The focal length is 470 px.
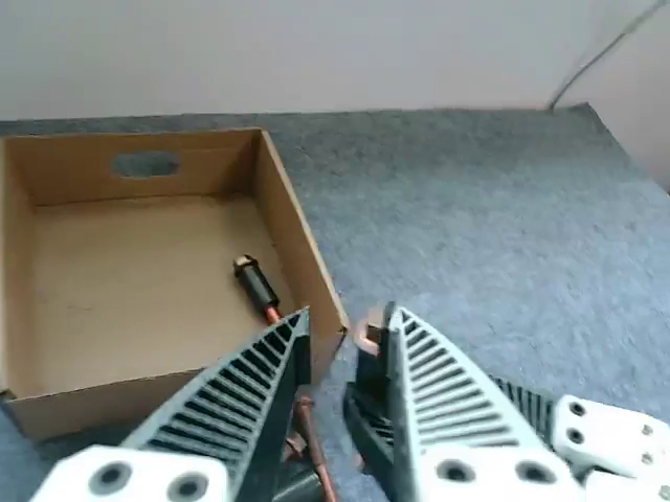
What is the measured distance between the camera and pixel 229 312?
1.104 feet

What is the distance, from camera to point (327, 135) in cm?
48.9

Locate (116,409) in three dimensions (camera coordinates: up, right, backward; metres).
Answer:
(-0.087, -0.119, -0.259)

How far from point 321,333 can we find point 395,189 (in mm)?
203

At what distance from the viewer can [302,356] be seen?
0.117m

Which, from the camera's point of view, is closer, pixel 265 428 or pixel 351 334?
pixel 265 428

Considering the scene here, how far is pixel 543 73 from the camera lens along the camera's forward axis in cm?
59.3

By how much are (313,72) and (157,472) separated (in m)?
0.452

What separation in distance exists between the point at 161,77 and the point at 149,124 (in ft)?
0.149

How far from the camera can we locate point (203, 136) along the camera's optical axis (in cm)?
35.4

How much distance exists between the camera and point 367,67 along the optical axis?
489mm

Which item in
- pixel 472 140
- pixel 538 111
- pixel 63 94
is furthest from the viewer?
pixel 538 111

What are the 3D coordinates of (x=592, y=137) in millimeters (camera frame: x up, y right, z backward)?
(153, 350, -644)

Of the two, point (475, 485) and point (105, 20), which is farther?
point (105, 20)

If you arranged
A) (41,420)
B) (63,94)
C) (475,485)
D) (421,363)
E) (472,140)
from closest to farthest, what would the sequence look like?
(475,485), (421,363), (41,420), (63,94), (472,140)

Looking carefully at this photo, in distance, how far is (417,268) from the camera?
1.355 ft

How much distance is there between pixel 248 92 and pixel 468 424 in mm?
433

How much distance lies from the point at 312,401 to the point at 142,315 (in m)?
0.128

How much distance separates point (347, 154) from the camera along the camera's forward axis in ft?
1.572

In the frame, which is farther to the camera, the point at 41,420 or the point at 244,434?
the point at 41,420

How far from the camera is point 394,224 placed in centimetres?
43.8

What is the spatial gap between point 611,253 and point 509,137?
0.183 metres

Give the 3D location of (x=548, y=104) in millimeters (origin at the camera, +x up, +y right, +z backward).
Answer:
(198, 289, -643)
